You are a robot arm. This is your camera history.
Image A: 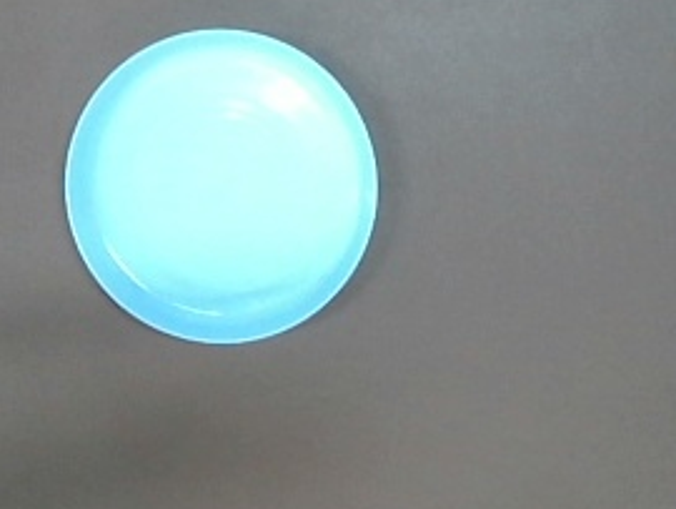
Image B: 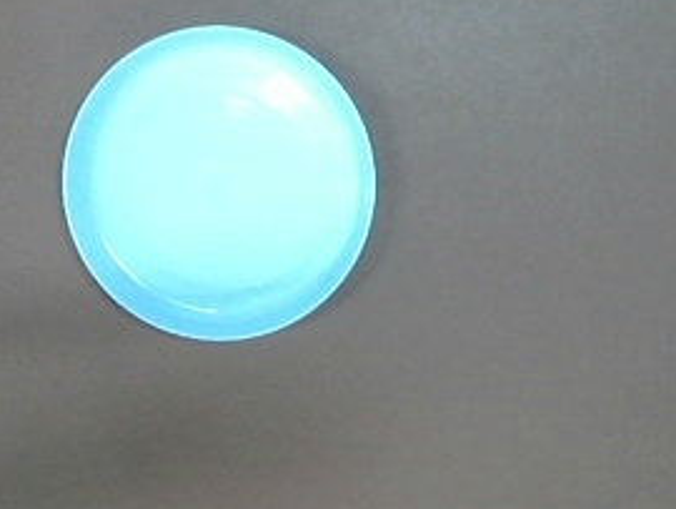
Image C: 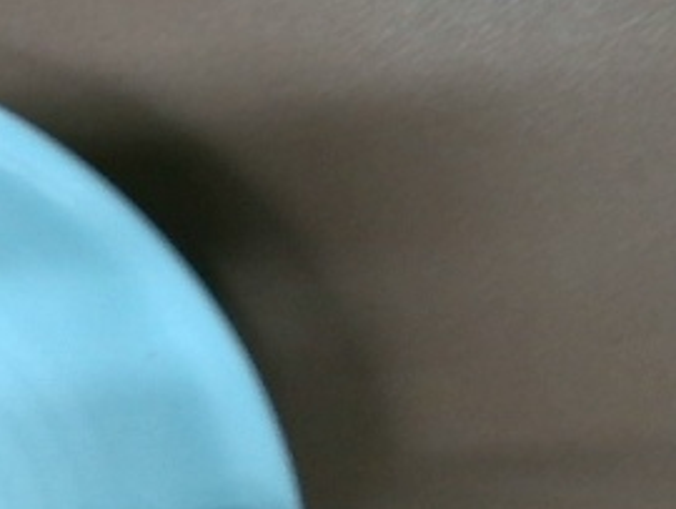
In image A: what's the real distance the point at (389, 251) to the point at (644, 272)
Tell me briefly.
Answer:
Looks like 15.7 centimeters.
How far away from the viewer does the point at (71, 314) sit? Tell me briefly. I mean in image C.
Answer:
Looks like 16.7 centimeters.
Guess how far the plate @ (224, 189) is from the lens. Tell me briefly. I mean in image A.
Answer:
The depth is 58.9 centimeters.
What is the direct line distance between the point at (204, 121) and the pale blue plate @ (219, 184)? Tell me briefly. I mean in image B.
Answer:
Roughly 3.8 centimeters.
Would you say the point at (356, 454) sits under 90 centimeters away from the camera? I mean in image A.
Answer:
yes
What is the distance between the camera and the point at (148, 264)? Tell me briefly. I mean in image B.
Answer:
It's roughly 59.3 centimeters from the lens.
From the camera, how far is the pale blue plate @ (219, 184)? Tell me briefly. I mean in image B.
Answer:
Approximately 58.8 centimeters.
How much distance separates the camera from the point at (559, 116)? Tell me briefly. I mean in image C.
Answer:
16.0 centimeters from the camera.
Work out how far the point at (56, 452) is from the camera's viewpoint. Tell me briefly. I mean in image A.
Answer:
It's roughly 60.6 centimeters from the lens.
